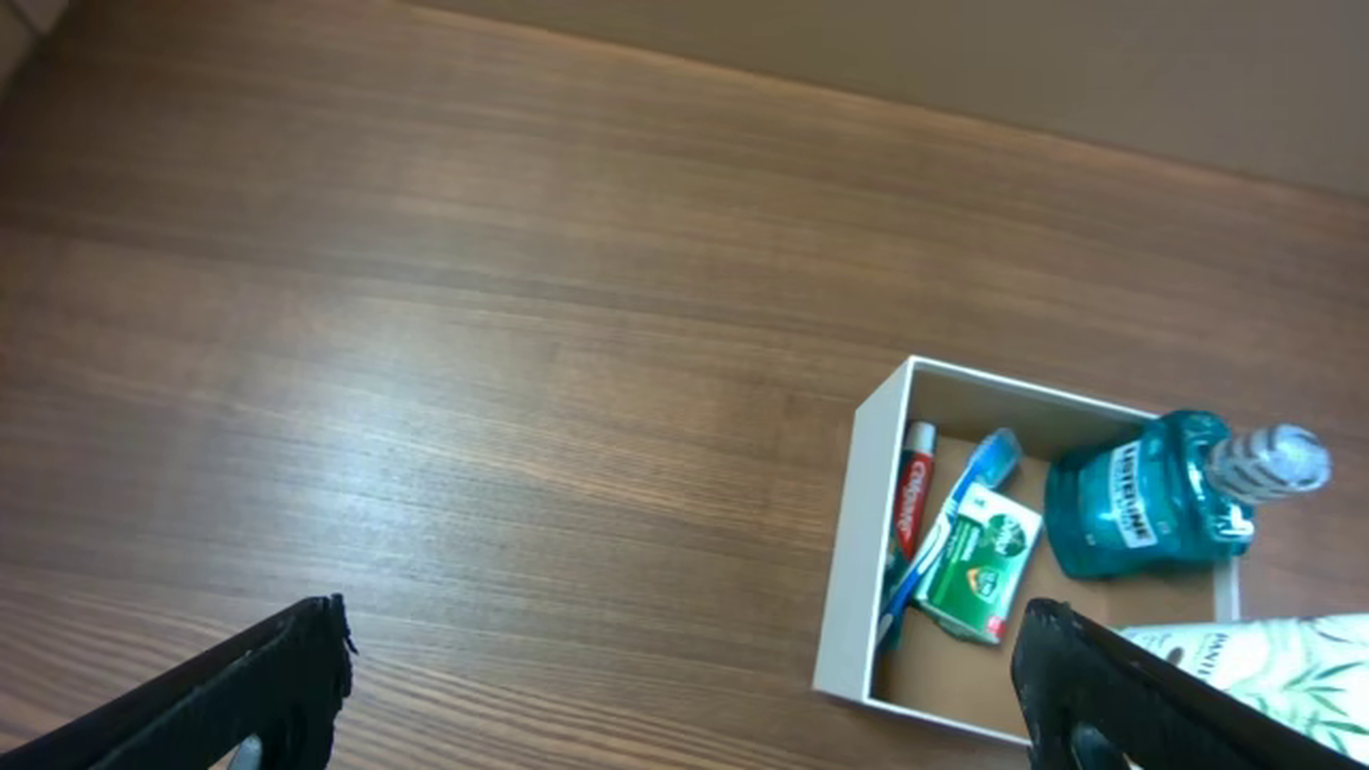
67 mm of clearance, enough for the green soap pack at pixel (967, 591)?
Yes

